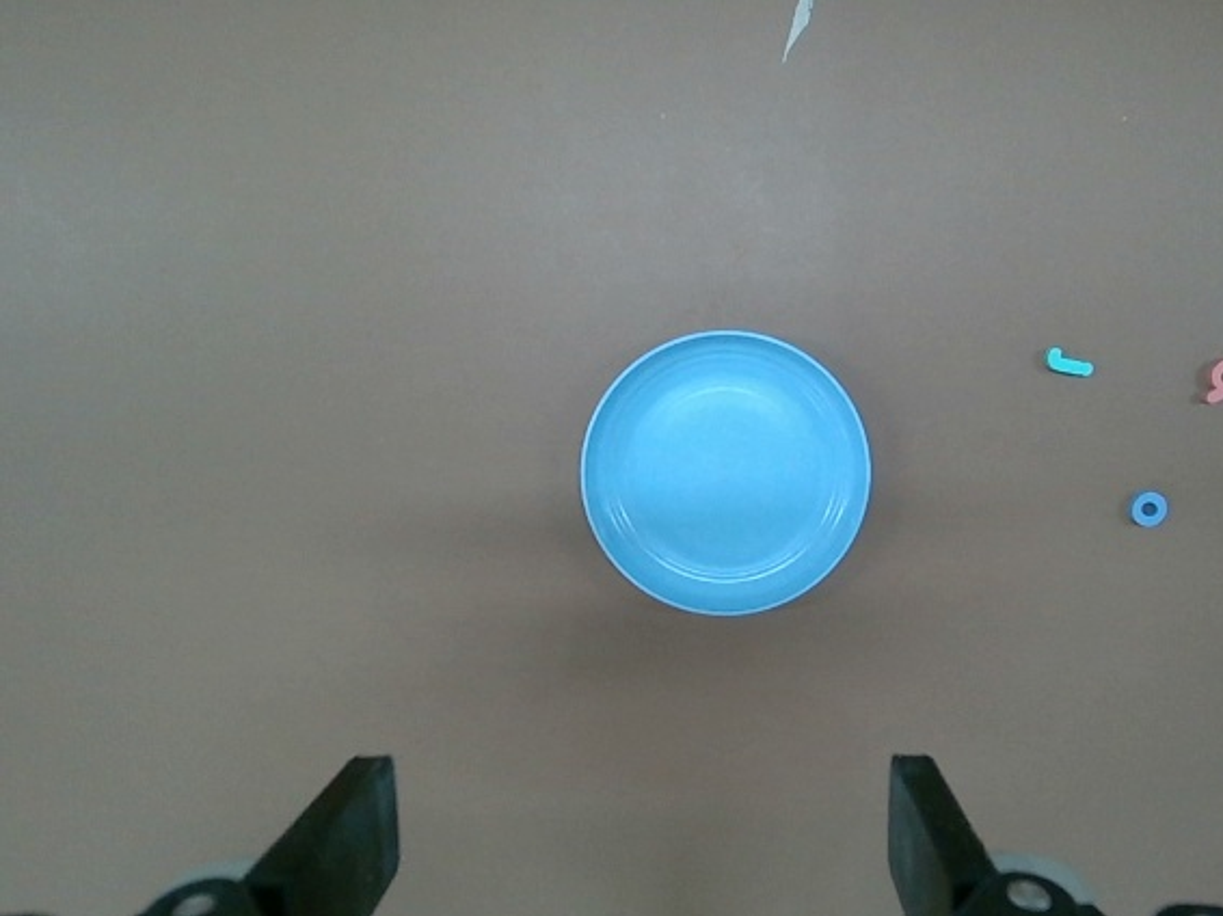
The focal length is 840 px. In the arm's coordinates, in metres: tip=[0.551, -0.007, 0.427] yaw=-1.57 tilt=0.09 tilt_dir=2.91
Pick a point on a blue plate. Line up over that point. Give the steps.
Blue plate: at (727, 448)
Where the gripper would land: (697, 436)
Offset right in the picture ≈ 0.020 m
Offset up in the picture ≈ -0.009 m
Picture right, in the arm's axes = (cos(yaw), sin(yaw)) = (cos(-1.57), sin(-1.57)) = (0.001, -1.000)
Picture up, in the arm's axes = (-sin(yaw), cos(yaw)) = (1.000, 0.001)
Move = offset right × picture right + offset up × picture up = 0.020 × (0.001, -1.000) + (-0.009) × (1.000, 0.001) = (-0.009, -0.020) m
Goal = tip + move = (0.551, -0.007) + (-0.009, -0.020) = (0.542, -0.027) m
Length of the move = √((-0.009)² + (-0.020)²) = 0.022 m
Lined up before moving (within 0.02 m)? 0.022 ≥ 0.02, so no
